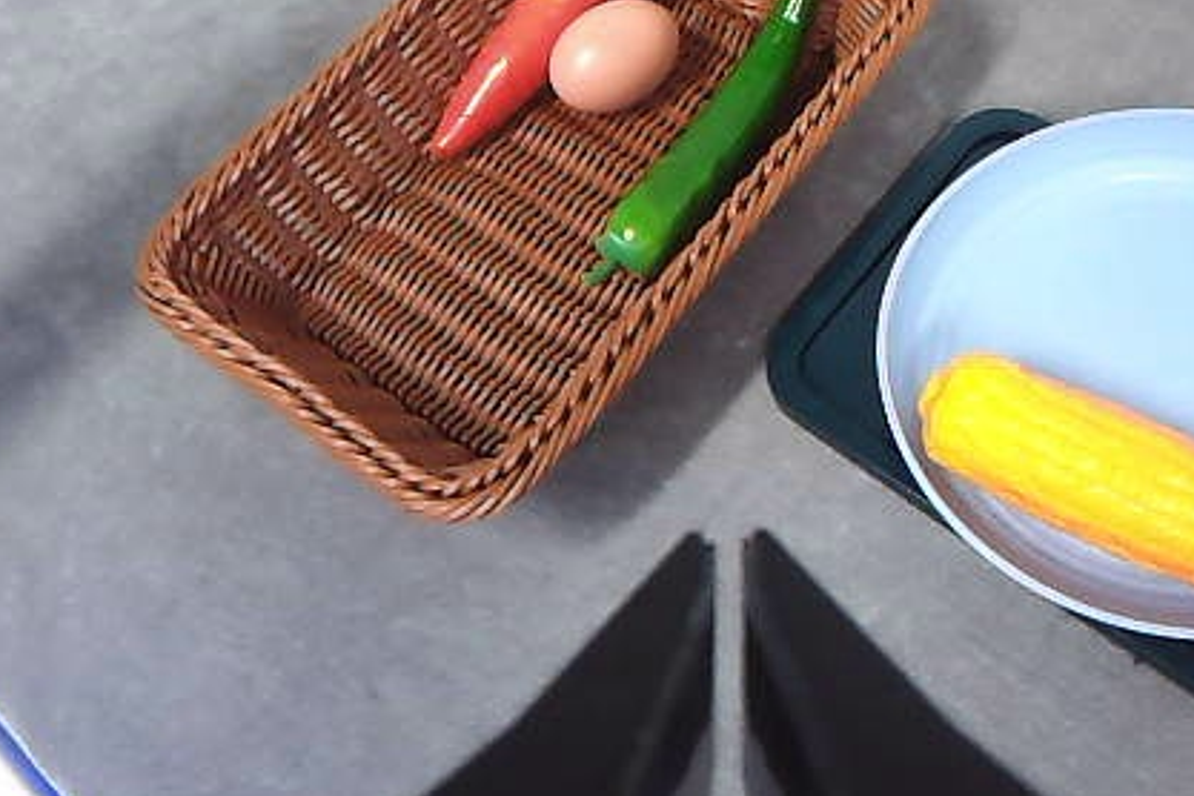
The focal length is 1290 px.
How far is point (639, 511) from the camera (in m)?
0.468
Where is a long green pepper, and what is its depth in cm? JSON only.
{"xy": [711, 136], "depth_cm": 51.0}
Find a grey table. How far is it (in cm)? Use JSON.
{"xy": [216, 637], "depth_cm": 47.0}
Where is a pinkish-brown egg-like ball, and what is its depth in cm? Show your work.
Pixel: (614, 58)
Edge pixels: (551, 55), (677, 55)
Apparent span = 677 − 551 = 126 px
True span ≈ 5.2 cm
Distance = focal length × true span ÷ apparent span = 1290 × 5.2 ÷ 126 = 53.2 cm
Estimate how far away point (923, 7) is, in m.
0.500
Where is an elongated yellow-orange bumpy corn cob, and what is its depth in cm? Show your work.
Pixel: (1138, 479)
Edge pixels: (1107, 550), (1166, 425)
Apparent span = √((1166 − 1107)² + (550 − 425)²) = 138 px
True span ≈ 4.3 cm
Distance = focal length × true span ÷ apparent span = 1290 × 4.3 ÷ 138 = 40.2 cm
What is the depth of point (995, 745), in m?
0.409
